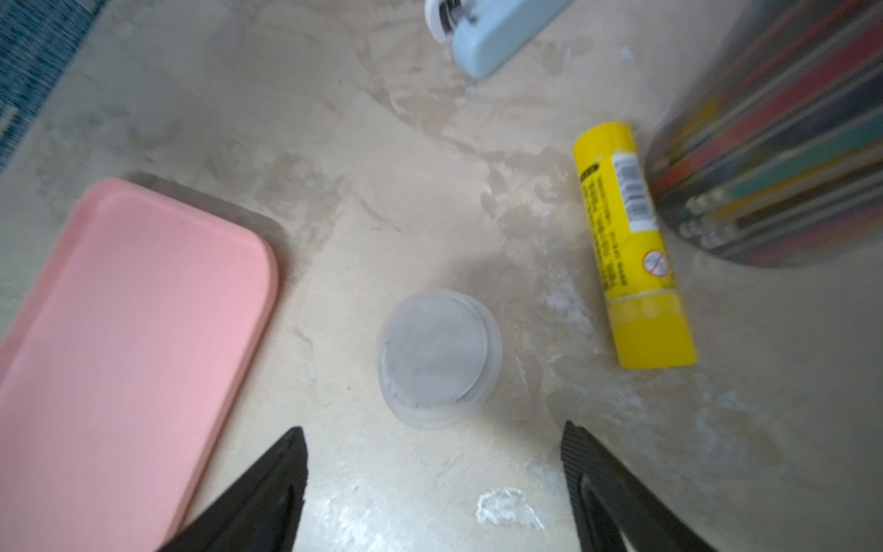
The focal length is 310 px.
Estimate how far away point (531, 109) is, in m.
0.18
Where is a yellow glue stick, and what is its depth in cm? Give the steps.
Position in the image: (645, 309)
Edge pixels: (597, 126), (660, 367)
Span in the image = √((660 - 597)² + (367 - 126)²) = 249 px
True span ≈ 9.8 cm
Distance = focal length × true span / span in the image = 310 × 9.8 / 249 = 12.2 cm
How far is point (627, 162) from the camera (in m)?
0.13
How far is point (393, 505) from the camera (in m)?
0.15
